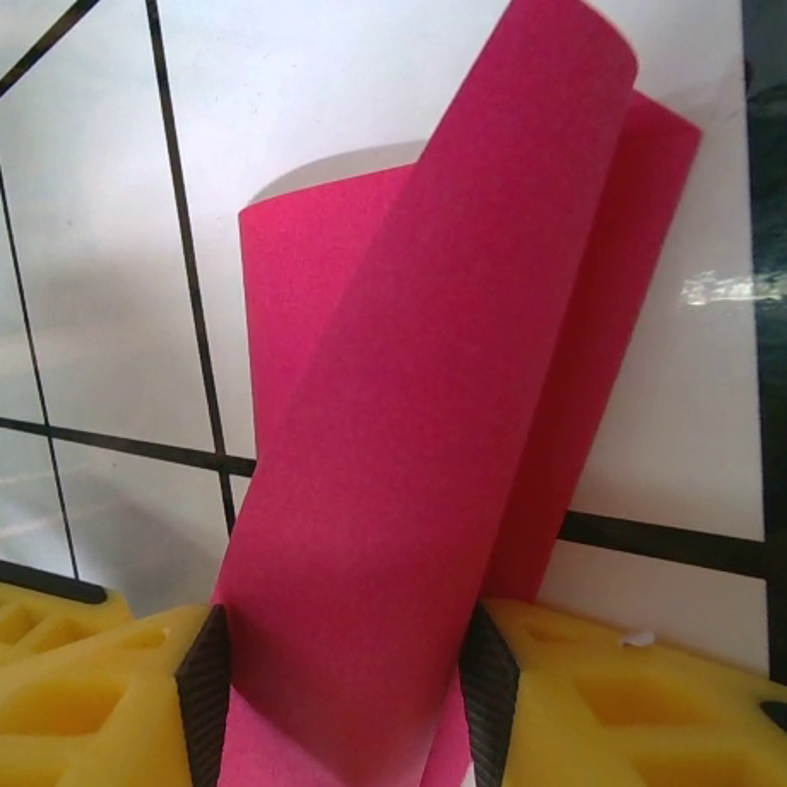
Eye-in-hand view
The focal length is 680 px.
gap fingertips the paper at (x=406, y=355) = 4.3cm.
